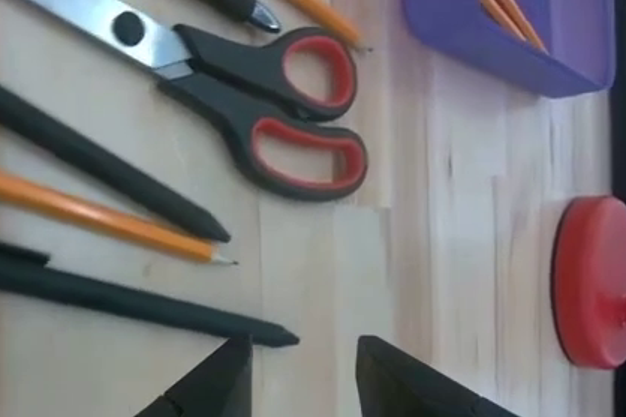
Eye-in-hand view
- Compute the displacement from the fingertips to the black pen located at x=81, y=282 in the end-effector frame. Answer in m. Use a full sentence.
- In the end effector's own frame, reaching the black pen located at x=81, y=282 takes a move of 0.065 m left, 0.001 m up and 0.041 m forward.
